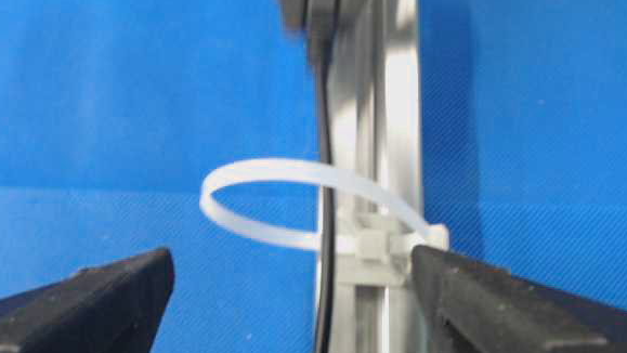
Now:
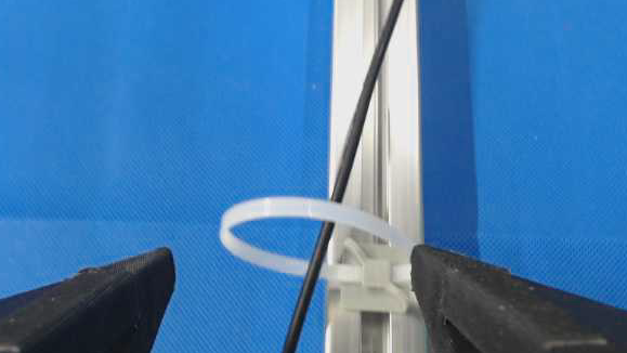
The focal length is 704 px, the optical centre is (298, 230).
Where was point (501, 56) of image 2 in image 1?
[506, 13]
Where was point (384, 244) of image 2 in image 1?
[380, 211]
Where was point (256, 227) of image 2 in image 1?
[241, 193]
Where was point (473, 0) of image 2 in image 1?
out of view
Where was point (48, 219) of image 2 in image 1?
[17, 185]
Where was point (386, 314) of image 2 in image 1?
[381, 288]
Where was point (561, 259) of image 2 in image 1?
[567, 229]
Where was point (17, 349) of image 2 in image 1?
on the gripper
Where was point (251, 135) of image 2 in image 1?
[237, 96]
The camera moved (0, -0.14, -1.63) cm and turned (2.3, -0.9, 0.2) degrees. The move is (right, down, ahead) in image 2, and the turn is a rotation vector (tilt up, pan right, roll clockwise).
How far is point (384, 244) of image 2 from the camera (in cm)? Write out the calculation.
Match in image 1: (380, 211)
Lens distortion: small
Corrected for the turn = (380, 211) rotated by (-2.3, 0.9, -0.2) degrees = (391, 239)
Parallax in x = 391 - 384 = 7 px, too small to triangulate
Estimated depth ≈ 21.3 cm
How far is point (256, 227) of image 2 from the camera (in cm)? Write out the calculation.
Match in image 1: (241, 193)
Lens distortion: small
Corrected for the turn = (241, 193) rotated by (-2.3, 0.9, -0.2) degrees = (252, 221)
Parallax in y = 221 - 227 = -6 px, too small to triangulate
Estimated depth ≈ 24.8 cm
